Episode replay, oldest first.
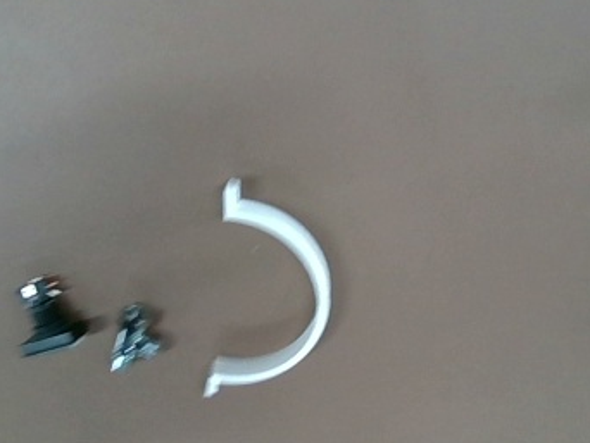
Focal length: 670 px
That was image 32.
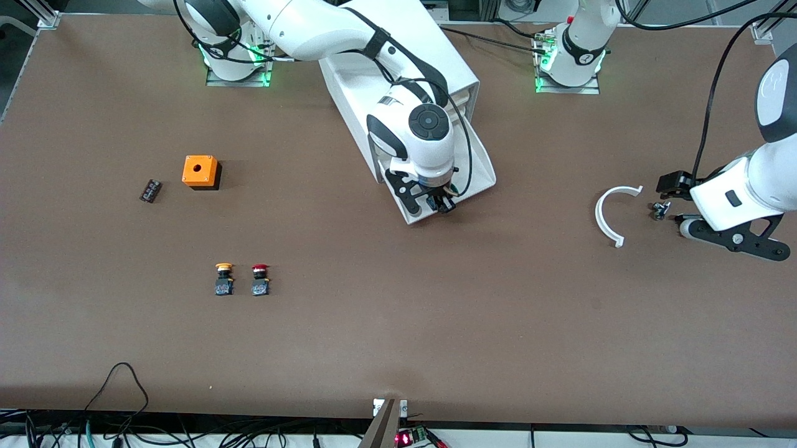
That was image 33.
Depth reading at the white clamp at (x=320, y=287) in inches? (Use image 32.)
21.4 inches
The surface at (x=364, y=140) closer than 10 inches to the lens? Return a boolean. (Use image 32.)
false
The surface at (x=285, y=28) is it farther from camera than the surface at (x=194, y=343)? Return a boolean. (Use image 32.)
false
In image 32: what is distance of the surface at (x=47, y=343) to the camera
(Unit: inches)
22.7 inches
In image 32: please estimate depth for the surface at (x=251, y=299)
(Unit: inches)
22.3 inches
